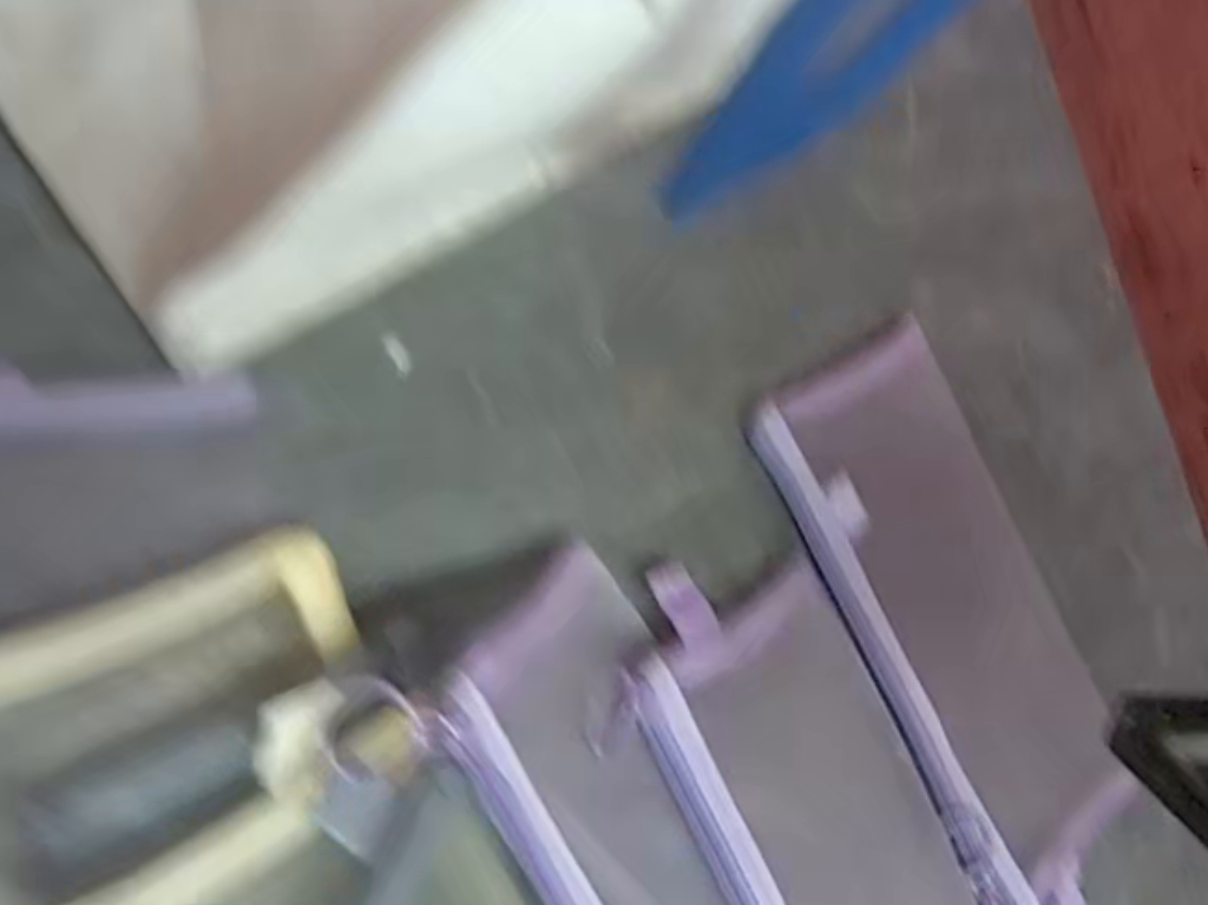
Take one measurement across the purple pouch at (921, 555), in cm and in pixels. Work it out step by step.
Actual span ~ 22.0 cm
Opposite edges: (828, 369), (1079, 873)
Apparent span = sqrt((1079 - 828)**2 + (873 - 369)**2) = 563 px
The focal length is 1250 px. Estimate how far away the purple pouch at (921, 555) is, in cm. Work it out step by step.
Depth = focal length * actual span / apparent span = 1250 * 22.0 / 563 = 48.8 cm
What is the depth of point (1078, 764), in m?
0.538
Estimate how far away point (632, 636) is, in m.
0.417
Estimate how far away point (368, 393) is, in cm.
38.5
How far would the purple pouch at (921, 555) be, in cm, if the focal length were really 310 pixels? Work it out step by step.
Depth = focal length * actual span / apparent span = 310 * 22.0 / 563 = 12.1 cm
